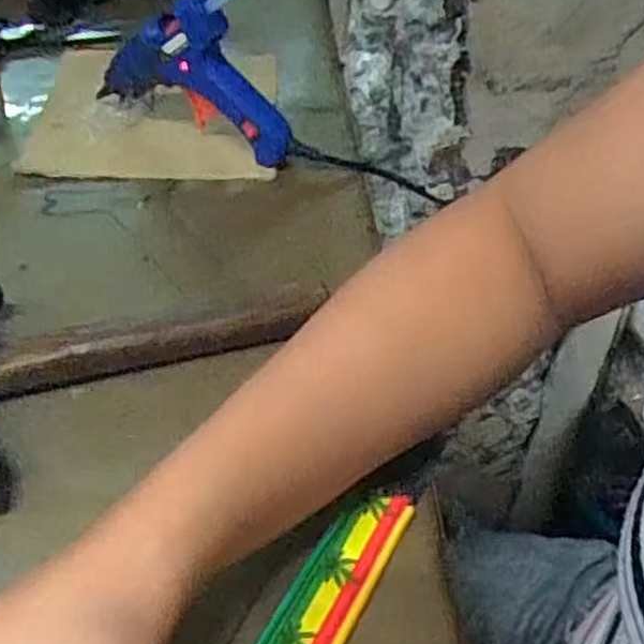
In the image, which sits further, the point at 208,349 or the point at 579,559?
the point at 579,559

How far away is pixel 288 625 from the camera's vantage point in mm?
279

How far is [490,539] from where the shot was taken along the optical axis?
496mm

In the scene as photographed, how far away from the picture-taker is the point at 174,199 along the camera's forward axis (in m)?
0.46

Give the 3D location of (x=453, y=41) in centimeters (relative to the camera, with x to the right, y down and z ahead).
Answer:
(8.3, -17.8, 49.6)

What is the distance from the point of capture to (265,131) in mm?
476

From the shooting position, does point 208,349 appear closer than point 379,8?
Yes

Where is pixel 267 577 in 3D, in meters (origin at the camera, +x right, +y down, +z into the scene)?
(-0.020, 0.095, 0.290)

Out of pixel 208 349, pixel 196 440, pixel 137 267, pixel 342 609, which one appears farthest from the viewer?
pixel 137 267

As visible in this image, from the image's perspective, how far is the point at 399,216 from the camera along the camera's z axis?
0.61 meters

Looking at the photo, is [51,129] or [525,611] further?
[51,129]

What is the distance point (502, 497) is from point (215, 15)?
560 millimetres

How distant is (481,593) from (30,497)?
0.26m

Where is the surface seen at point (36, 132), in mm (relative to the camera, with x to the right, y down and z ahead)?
(-189, -126, 511)

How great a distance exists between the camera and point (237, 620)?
27.9 centimetres

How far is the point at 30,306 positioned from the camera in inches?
15.57

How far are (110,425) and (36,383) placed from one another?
41mm

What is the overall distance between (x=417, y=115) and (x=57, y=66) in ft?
0.89

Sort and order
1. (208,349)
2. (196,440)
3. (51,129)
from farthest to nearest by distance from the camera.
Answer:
1. (51,129)
2. (208,349)
3. (196,440)

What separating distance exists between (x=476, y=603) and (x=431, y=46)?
0.35m

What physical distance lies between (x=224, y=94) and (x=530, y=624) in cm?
35.2

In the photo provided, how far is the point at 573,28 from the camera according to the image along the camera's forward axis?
1.603 feet

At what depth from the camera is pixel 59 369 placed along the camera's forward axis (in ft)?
1.14
